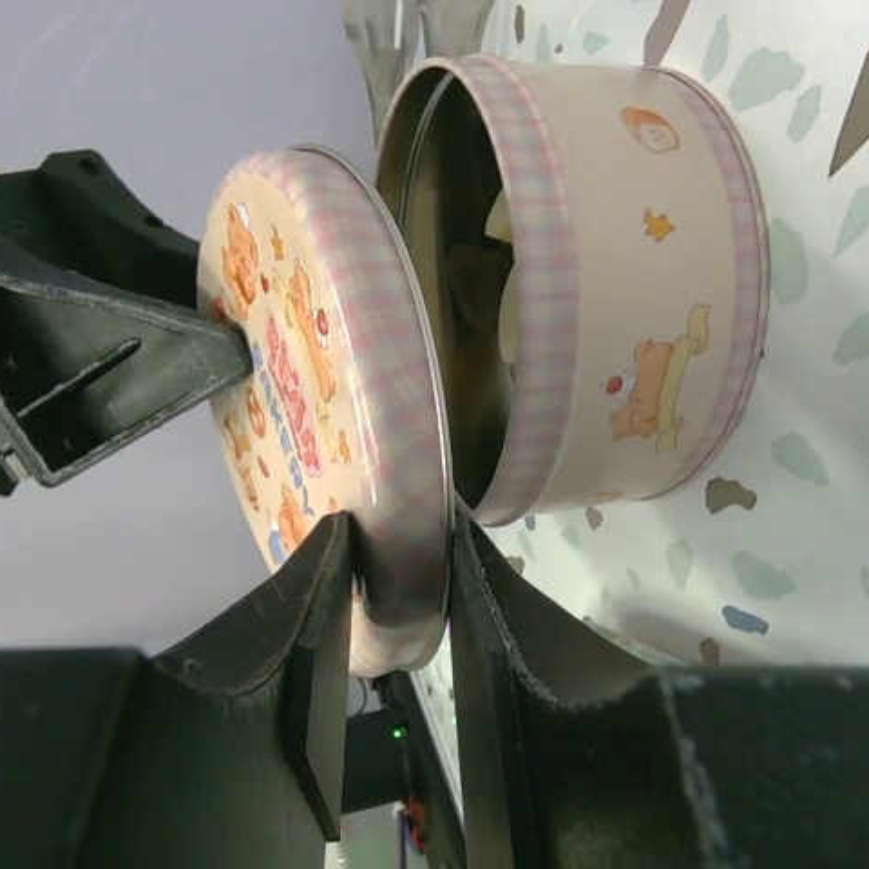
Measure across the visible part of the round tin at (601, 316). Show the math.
Physical span: about 11.8 cm
Opposite edges: (535, 66), (649, 497)
Span in the image = sqrt((649 - 535)^2 + (497 - 66)^2) = 446 px
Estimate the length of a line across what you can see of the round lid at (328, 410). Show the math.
Physical span: about 10.8 cm
Opposite edges: (285, 152), (372, 673)
Span in the image = sqrt((372 - 285)^2 + (673 - 152)^2) = 528 px
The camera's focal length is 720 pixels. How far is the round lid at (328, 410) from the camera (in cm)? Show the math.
Depth = focal length * physical span / span in the image = 720 * 10.8 / 528 = 14.7 cm
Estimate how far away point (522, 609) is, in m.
0.092
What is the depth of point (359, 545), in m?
0.137
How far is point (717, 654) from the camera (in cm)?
20.2
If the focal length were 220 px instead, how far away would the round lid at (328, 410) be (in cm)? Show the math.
Depth = focal length * physical span / span in the image = 220 * 10.8 / 528 = 4.5 cm
